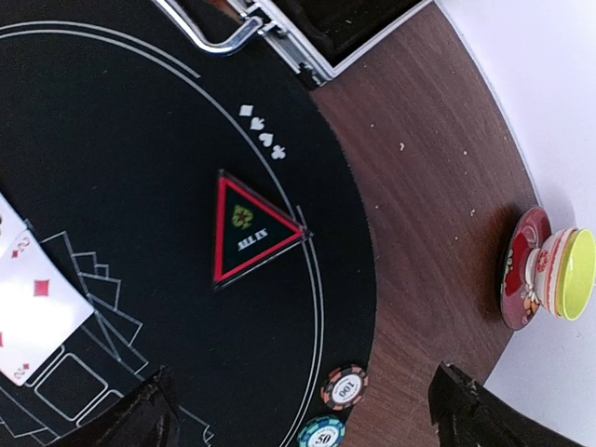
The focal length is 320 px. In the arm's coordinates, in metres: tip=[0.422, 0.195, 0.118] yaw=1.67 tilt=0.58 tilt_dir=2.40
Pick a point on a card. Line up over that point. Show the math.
Card: at (44, 309)
Spot straight below the gripper: (233, 305)
Offset right in the picture ≈ -0.117 m
Offset up in the picture ≈ 0.005 m
Picture right, in the arm's axes = (cos(yaw), sin(yaw)) = (cos(1.67), sin(1.67)) = (-0.099, 0.995)
Picture up, in the arm's axes = (-sin(yaw), cos(yaw)) = (-0.995, -0.099)
Move = offset right × picture right + offset up × picture up = -0.117 × (-0.099, 0.995) + 0.005 × (-0.995, -0.099) = (0.007, -0.117) m
New position = tip + move = (0.422, 0.195) + (0.007, -0.117) = (0.429, 0.078) m
Length of the move = √(0.007² + (-0.117)²) = 0.117 m
Lined up before the move (within 0.02 m)? 0.117 ≥ 0.02, so no
